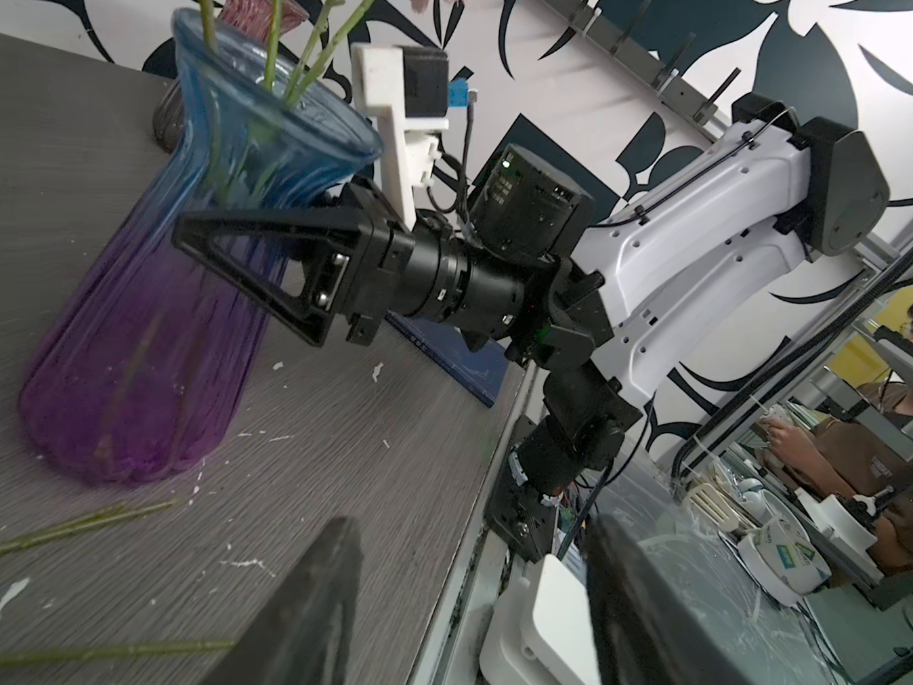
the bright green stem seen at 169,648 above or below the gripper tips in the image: below
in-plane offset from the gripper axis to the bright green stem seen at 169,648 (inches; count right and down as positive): (-5.4, 5.9)
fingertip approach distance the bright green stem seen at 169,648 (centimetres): 5.8
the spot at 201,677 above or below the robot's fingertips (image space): below
